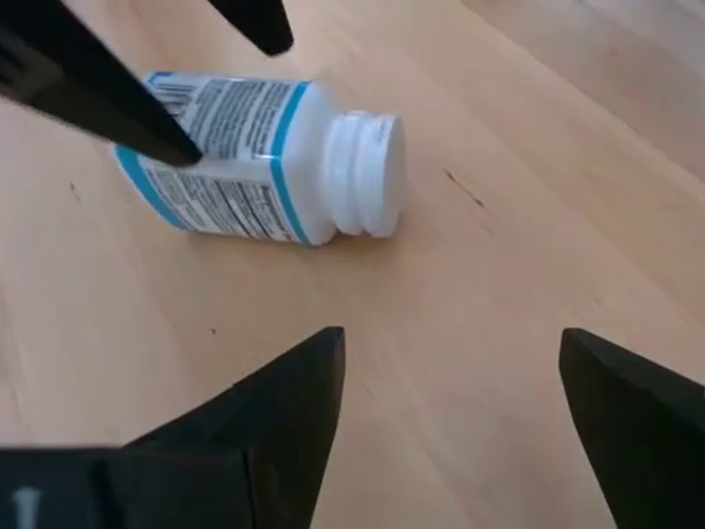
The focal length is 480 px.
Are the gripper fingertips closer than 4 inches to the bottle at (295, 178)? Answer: yes
